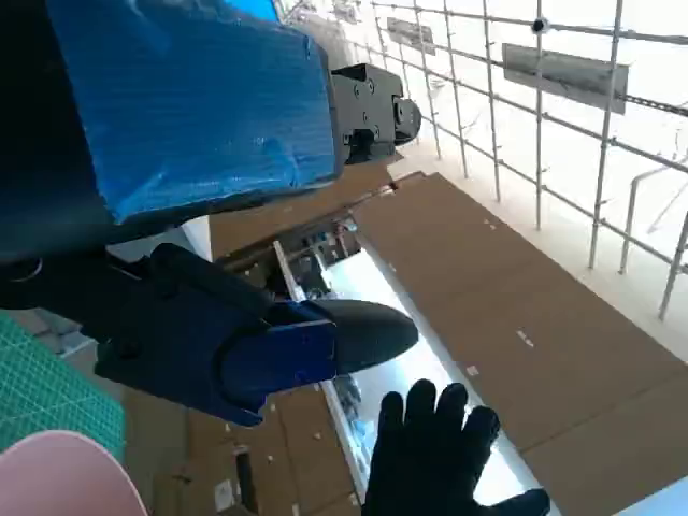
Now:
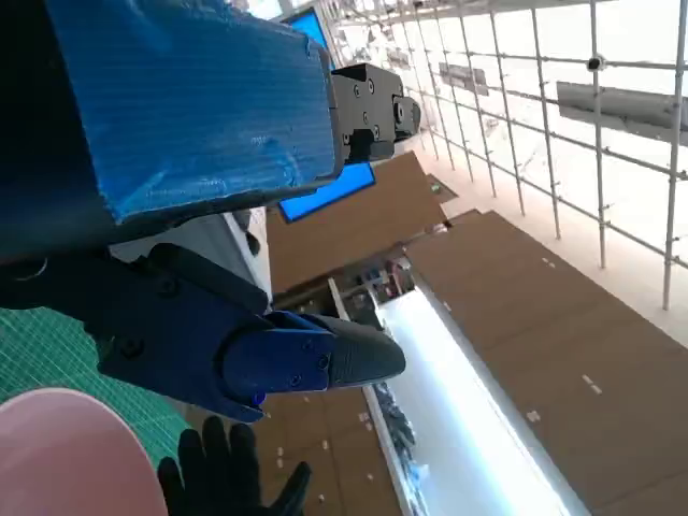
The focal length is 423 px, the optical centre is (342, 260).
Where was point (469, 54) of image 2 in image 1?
[417, 9]
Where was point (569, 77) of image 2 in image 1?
[513, 39]
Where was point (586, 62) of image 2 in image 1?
[531, 24]
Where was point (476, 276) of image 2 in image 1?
[421, 238]
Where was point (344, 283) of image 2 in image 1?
[290, 245]
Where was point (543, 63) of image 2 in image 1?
[489, 23]
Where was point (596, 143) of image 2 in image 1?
[536, 107]
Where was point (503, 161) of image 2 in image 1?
[448, 123]
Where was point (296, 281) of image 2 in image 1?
[240, 244]
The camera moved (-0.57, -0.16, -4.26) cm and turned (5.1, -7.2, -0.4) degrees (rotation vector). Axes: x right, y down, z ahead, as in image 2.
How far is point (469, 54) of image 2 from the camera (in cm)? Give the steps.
Match in image 1: (417, 9)
Lens distortion: small
With the camera's turn undone = (417, 9) rotated by (-5.1, 7.2, 0.4) degrees = (470, 52)
Disparity in y = 52 - 54 = -2 px, too small to triangulate
Depth: about 418.9 cm
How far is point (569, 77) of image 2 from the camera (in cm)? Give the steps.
Match in image 1: (513, 39)
Lens distortion: small
With the camera's turn undone = (513, 39) rotated by (-5.1, 7.2, 0.4) degrees = (571, 75)
Disparity in x = 571 - 569 = 2 px, too small to triangulate
Depth: about 317.5 cm
